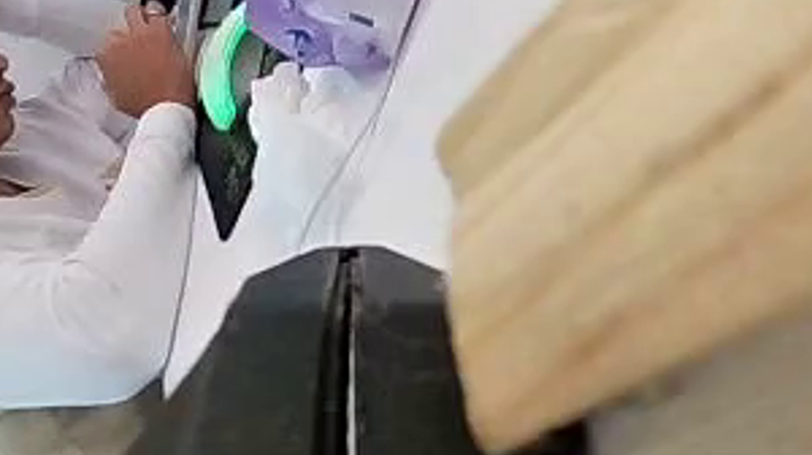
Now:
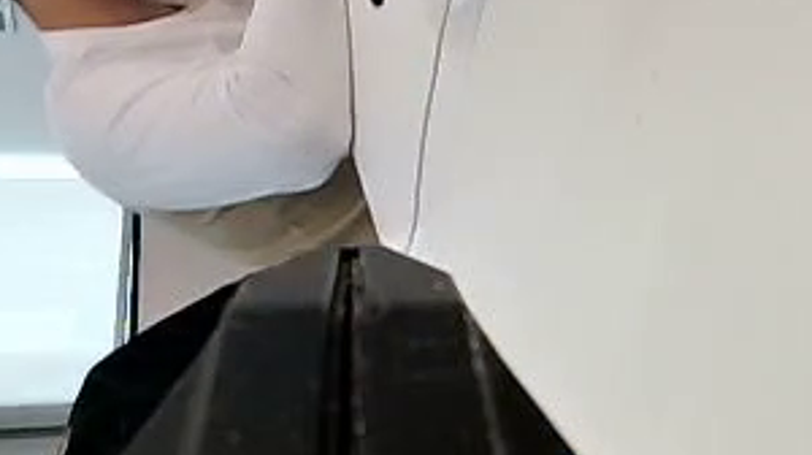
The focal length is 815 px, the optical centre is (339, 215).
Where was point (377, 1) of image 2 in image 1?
[223, 237]
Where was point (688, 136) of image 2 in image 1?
hidden
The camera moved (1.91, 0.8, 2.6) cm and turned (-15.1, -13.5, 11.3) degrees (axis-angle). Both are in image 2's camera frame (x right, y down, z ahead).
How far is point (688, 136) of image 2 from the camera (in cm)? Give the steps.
Match in image 1: hidden, so can't triangulate
Depth by eye ≈ 22.7 cm
